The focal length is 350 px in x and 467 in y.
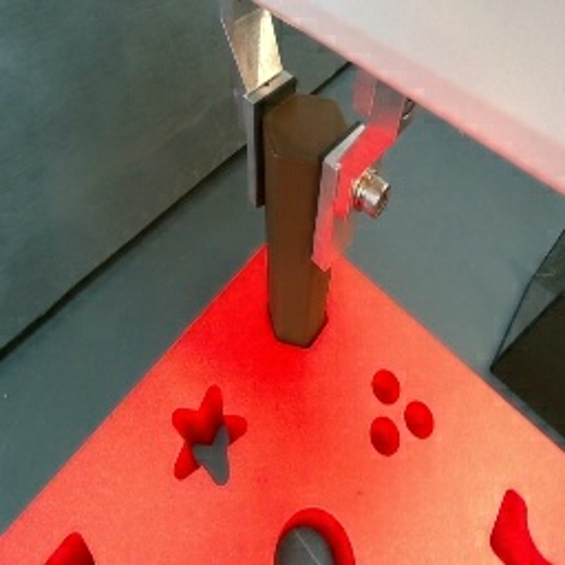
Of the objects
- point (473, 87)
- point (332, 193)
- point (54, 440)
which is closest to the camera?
point (473, 87)

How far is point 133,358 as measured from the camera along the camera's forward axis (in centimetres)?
24.0

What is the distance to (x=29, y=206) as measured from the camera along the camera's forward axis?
0.775ft

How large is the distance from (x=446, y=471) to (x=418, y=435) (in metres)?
0.02

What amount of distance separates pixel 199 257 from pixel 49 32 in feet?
0.51

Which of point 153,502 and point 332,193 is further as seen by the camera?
point 153,502

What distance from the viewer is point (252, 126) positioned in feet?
0.42

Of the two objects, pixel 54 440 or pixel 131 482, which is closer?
pixel 131 482

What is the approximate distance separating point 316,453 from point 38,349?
20.4 centimetres

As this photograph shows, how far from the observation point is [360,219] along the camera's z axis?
0.30 metres

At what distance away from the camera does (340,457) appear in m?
0.16

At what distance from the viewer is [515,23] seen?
0.06 metres

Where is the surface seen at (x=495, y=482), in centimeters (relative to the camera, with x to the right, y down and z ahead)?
(10.1, 6.8, 15.8)

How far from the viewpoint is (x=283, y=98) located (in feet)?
0.43

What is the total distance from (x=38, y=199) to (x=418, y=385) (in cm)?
26.1

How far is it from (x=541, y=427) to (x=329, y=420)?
161 millimetres

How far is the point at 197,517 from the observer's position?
0.493 feet

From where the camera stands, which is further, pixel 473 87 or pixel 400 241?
pixel 400 241

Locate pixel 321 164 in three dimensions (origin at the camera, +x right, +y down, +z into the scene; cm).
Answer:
(1.5, -3.0, 11.5)

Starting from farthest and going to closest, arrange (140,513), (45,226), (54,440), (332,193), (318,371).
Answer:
(45,226)
(54,440)
(318,371)
(140,513)
(332,193)

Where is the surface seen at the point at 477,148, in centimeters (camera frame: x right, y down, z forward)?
(20.3, -10.3, 34.4)

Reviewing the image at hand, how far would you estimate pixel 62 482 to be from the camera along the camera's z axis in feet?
0.51

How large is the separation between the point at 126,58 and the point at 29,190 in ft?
0.34
